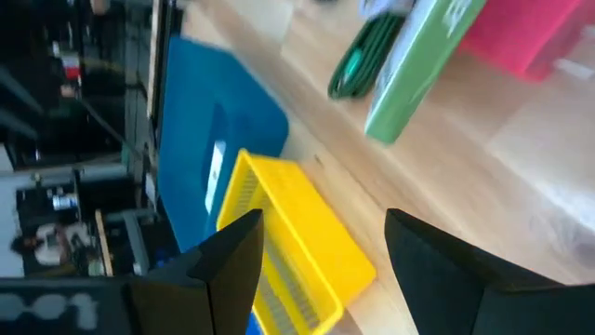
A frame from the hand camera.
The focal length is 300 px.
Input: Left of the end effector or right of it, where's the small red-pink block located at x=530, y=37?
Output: From what I can see, right.
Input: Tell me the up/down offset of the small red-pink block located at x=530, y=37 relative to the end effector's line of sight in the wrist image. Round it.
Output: Go 0.06 m up.
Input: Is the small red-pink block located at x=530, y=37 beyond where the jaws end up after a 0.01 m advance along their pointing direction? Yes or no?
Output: Yes
